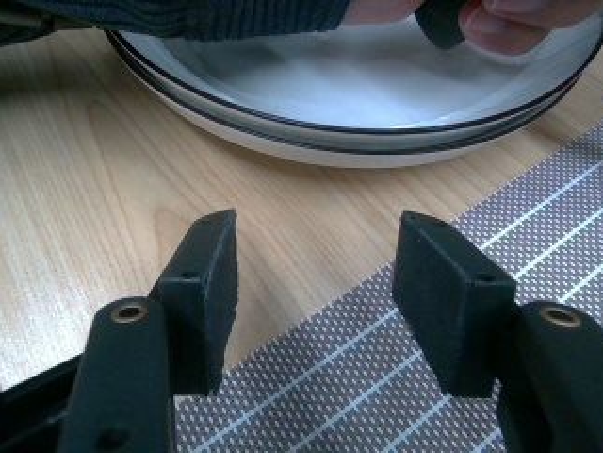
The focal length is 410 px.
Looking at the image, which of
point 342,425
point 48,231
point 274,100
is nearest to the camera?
point 342,425

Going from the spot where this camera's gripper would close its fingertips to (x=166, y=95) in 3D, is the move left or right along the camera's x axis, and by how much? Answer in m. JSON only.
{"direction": "left", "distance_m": 0.040}

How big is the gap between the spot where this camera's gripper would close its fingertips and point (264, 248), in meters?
0.02

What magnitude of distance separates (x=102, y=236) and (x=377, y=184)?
0.09m

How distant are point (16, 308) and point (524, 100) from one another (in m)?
0.16

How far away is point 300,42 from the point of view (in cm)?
16.5

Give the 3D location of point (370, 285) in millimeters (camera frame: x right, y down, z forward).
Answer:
(20, 18, 124)

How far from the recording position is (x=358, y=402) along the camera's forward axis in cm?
10.7

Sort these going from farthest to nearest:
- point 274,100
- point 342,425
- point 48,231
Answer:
point 274,100, point 48,231, point 342,425

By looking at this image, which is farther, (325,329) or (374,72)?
(374,72)

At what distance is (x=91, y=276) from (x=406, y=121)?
0.12 meters

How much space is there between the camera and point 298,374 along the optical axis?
4.30 inches

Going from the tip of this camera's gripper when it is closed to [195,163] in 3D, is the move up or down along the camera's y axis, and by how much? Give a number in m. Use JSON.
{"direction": "up", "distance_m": 0.029}

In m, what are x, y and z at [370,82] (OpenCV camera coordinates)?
(0.026, -0.055, 0.159)

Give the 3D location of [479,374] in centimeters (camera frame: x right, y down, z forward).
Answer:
(3.2, 2.6, 7.5)

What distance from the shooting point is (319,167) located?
0.15m

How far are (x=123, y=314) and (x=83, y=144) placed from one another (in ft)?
0.34

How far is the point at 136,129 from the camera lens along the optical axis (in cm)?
14.9

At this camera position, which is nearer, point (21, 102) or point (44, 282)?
point (44, 282)

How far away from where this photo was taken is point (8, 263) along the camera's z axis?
11.8 cm

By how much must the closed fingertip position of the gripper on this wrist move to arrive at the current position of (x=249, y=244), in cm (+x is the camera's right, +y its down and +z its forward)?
(-1.8, -0.1, 1.5)

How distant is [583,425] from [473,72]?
0.452 feet

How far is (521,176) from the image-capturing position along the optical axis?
150 millimetres

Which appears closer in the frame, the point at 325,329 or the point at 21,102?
the point at 325,329

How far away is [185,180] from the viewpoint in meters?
0.14

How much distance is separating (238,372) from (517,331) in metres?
0.07

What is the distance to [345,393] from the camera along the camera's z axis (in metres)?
0.11
